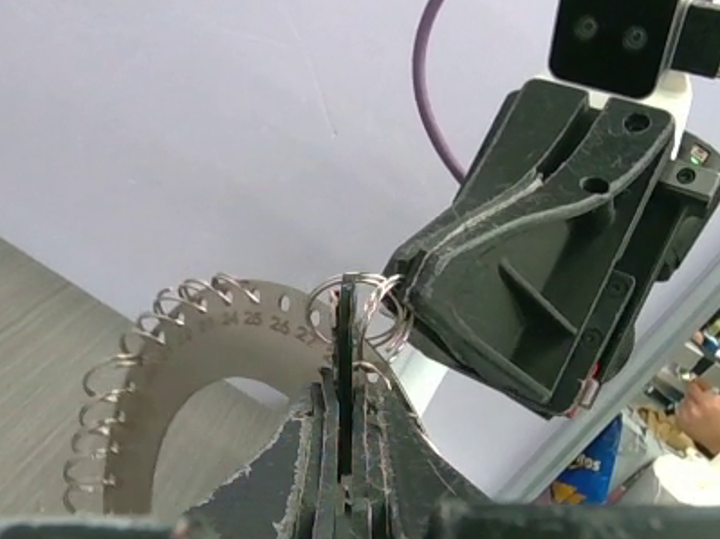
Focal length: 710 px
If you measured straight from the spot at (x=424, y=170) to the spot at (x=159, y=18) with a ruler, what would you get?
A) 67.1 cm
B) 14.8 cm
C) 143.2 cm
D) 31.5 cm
D) 31.5 cm
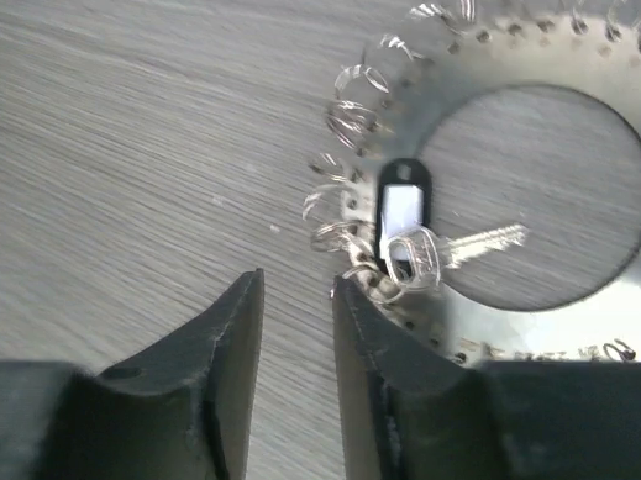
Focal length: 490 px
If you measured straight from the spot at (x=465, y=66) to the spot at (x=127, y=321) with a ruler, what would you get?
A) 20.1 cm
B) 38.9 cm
A) 20.1 cm
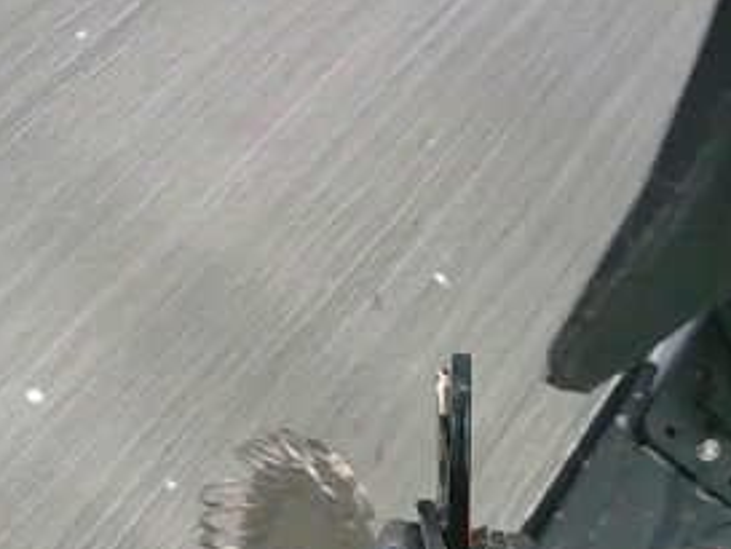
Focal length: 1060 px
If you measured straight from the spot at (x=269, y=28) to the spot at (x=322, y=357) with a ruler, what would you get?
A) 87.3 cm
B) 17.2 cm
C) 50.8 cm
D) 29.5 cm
B) 17.2 cm
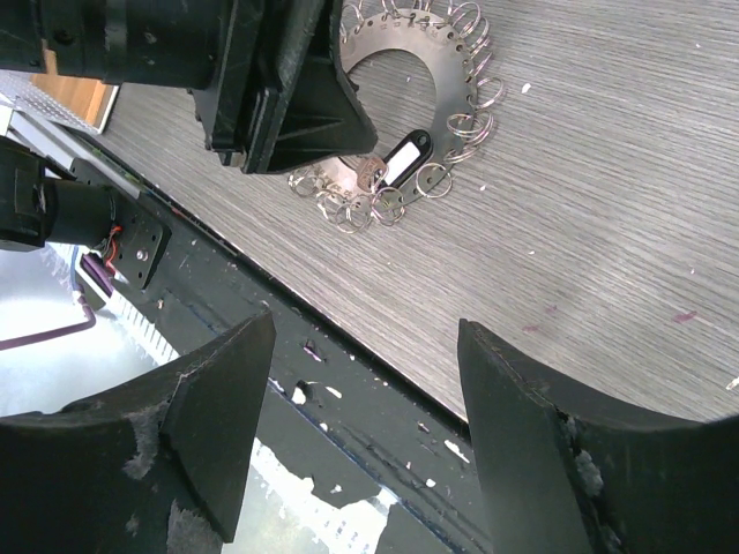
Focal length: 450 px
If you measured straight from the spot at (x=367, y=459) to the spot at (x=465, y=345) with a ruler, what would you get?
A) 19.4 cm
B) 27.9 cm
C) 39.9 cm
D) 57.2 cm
A) 19.4 cm
